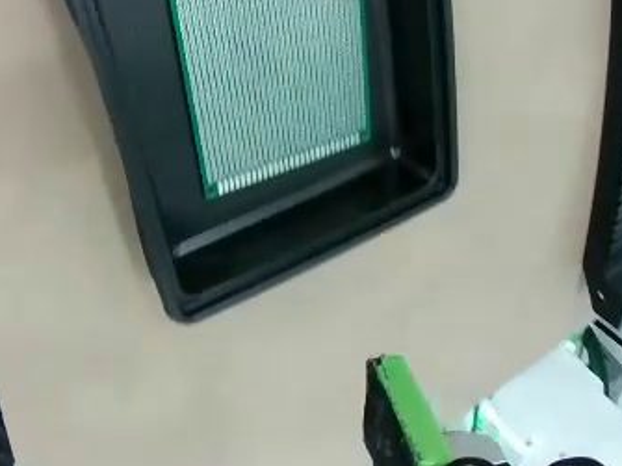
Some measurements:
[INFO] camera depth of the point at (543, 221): 399 mm
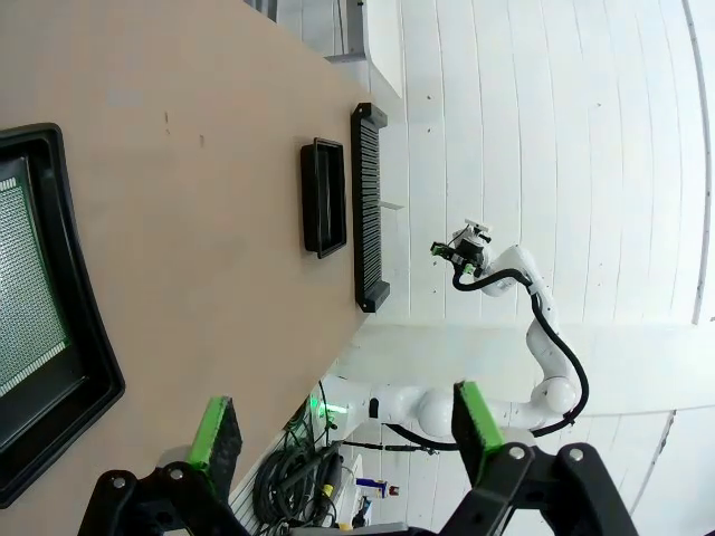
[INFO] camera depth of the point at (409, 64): 1914 mm
